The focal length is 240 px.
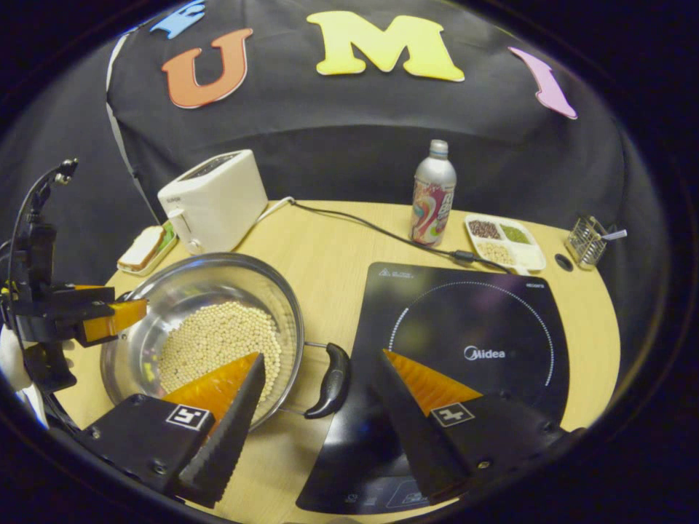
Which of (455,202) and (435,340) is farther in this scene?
(455,202)

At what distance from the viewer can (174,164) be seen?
1.839 feet

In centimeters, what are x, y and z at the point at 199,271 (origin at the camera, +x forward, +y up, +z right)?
(27.1, -1.4, -19.9)

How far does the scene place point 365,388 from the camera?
0.188 meters

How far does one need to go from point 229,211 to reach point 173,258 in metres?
0.192

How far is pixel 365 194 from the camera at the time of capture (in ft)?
2.035

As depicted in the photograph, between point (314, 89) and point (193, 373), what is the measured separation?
670 mm

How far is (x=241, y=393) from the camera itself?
0.084m

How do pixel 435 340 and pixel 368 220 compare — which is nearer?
pixel 435 340

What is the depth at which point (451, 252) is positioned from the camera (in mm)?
383

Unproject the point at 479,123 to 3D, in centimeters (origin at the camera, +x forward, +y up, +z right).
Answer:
(40.8, 37.9, 33.7)

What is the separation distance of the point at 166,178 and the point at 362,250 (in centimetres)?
74.5

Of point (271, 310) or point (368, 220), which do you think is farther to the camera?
point (368, 220)

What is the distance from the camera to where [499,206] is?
562mm

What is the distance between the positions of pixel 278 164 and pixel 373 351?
57.8 centimetres

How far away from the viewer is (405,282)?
294 mm

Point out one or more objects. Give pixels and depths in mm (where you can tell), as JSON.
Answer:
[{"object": "small wire basket", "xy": [586, 240]}, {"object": "bottle", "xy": [433, 193], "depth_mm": 340}, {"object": "divided dish", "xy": [502, 244], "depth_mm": 390}, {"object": "black induction cooktop", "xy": [473, 342], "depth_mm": 213}]

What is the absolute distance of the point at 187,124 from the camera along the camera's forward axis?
0.463m
